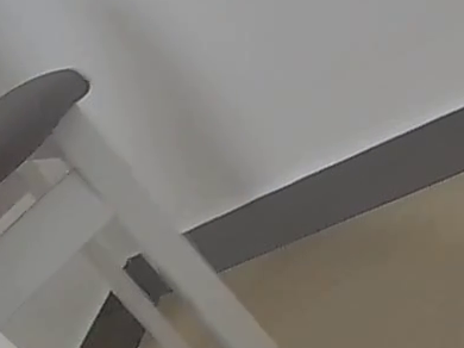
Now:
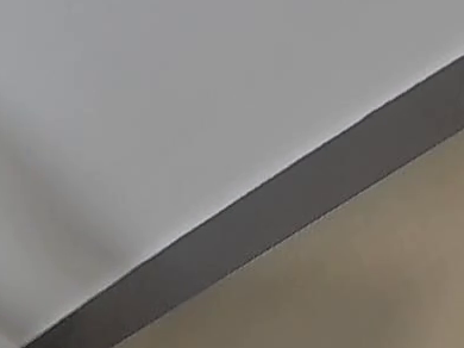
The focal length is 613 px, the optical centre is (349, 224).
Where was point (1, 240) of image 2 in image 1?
[135, 150]
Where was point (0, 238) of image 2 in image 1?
[134, 148]
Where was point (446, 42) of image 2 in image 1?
out of view
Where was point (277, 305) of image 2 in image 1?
[390, 254]
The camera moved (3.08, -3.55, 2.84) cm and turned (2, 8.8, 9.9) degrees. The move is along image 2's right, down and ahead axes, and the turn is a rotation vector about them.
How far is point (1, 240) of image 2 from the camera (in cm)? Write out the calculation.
In image 1: (135, 150)
Lens distortion: too large to triangulate
Depth by eye ≈ 81.5 cm
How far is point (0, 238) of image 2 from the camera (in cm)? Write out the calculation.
In image 1: (134, 148)
Lens distortion: too large to triangulate
Depth by eye ≈ 81.5 cm
